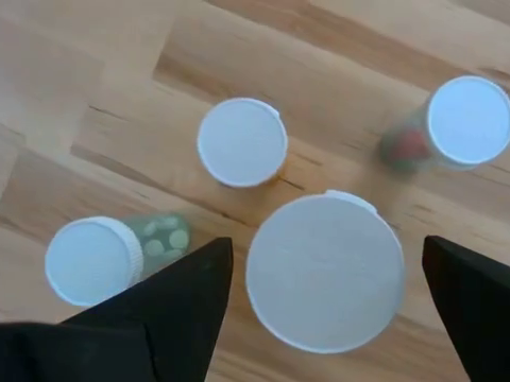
Q1. sideways + vertical offset from gripper axis to the round white ribbed cap at pixel column 471, row 116
(Unit: mm)
A1. 39 to the right, 41 up

Q2. Determine whether the big white cap at pixel column 339, row 316 is within 40 millimetres of the end-effector fingertips.
A2. Yes

Q3. Along the gripper's pointing direction, how far is the fingertip plane from the round white ribbed cap at pixel column 471, row 116, in mm? Leave out the unit.
A3. 6

